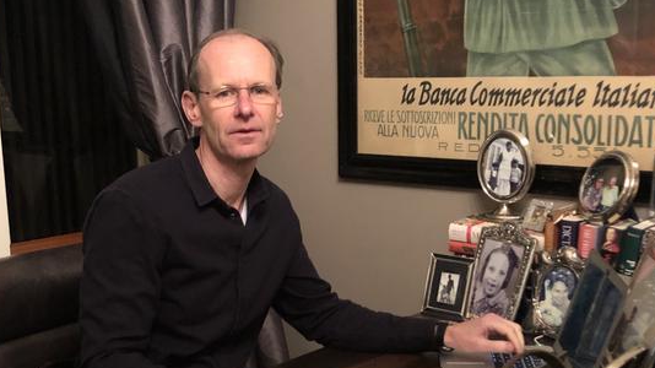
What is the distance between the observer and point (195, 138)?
1.52 meters

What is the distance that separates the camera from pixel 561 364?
1.02 m

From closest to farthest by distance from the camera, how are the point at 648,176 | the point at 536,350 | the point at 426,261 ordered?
the point at 536,350 → the point at 648,176 → the point at 426,261

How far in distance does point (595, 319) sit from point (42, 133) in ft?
5.79

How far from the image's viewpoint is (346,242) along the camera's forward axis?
2211mm

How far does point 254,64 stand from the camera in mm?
1406

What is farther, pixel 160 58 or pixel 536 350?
pixel 160 58

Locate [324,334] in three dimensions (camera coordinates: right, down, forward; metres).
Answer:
(-0.01, 0.32, 1.55)

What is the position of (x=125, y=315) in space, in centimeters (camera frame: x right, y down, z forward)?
(-35, 23, 126)

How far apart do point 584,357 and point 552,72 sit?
28.7 inches

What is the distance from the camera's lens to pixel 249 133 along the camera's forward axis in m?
1.40

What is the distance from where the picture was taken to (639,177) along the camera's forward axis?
159cm

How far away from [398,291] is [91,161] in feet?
3.69

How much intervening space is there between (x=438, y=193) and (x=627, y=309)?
0.78 metres

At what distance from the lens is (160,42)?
2.09 m

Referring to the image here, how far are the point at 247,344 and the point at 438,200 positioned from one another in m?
0.69

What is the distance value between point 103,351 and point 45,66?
1.33m

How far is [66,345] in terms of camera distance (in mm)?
1544

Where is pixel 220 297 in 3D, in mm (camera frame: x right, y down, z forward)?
(-212, 224, 1430)

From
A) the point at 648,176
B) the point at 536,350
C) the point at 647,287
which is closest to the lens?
the point at 536,350

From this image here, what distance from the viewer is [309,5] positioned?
2192 mm

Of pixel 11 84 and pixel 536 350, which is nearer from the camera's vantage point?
pixel 536 350

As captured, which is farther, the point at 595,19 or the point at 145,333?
the point at 595,19
